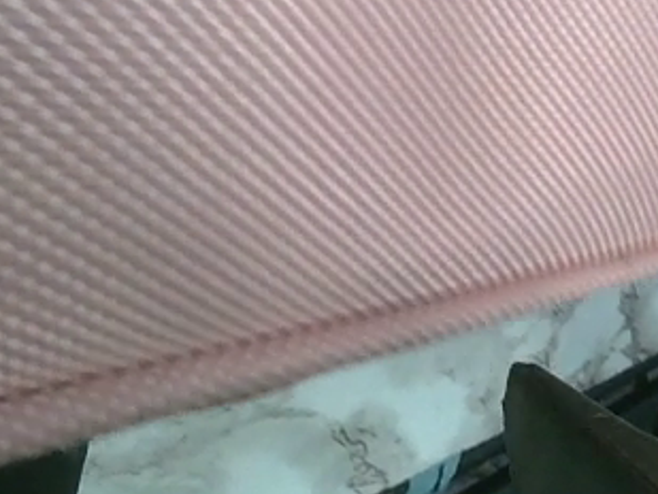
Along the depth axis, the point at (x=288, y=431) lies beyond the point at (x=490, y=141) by 14 cm.
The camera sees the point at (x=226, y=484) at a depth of 22 cm.
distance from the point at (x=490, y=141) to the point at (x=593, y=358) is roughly 29 cm
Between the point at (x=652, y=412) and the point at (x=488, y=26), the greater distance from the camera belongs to the point at (x=652, y=412).
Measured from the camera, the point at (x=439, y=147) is 9 cm away.
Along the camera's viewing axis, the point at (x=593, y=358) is 36 cm out.
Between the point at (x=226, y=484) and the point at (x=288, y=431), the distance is 2 cm.
